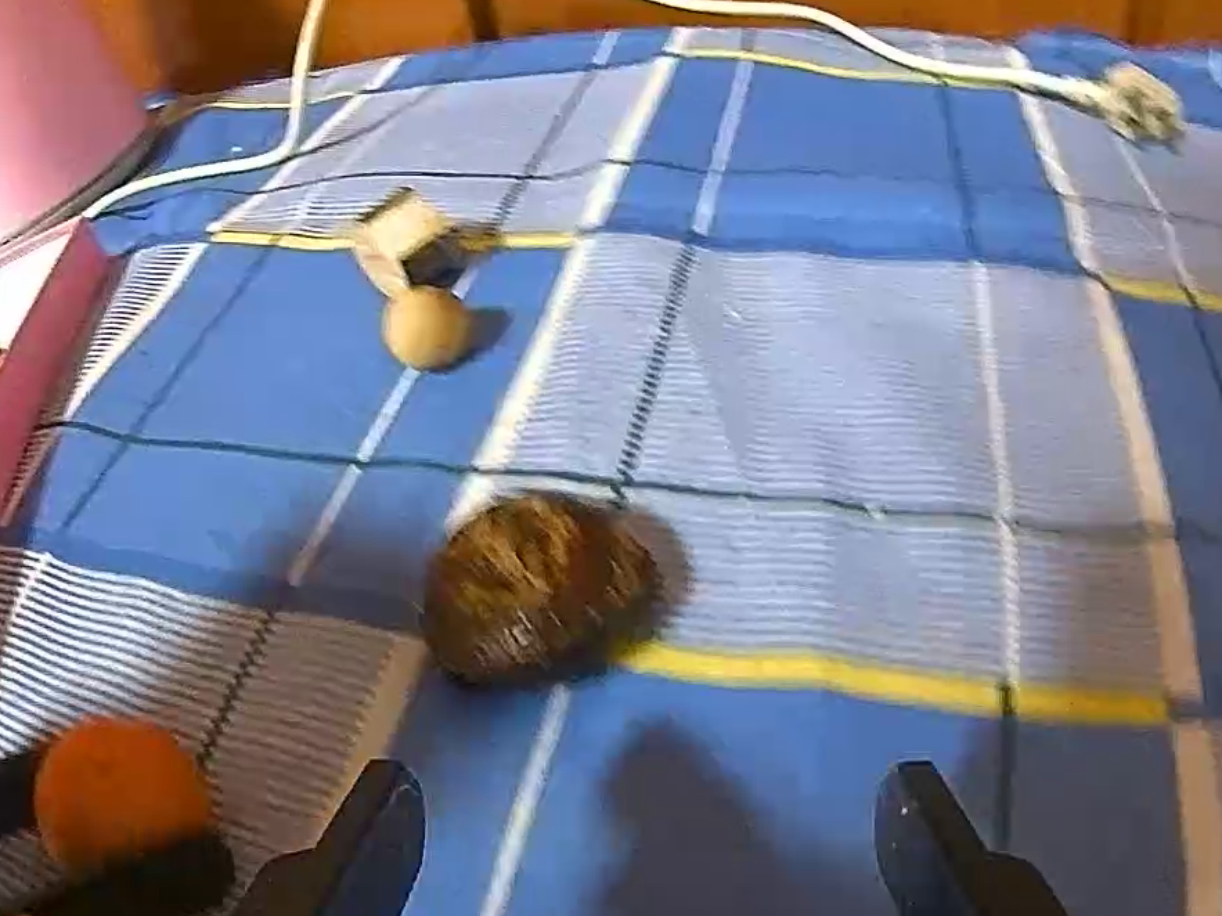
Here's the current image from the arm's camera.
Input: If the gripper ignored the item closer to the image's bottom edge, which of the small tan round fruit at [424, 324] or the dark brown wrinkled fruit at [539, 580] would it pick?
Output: the small tan round fruit
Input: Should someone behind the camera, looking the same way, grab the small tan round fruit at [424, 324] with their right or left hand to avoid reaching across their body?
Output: left
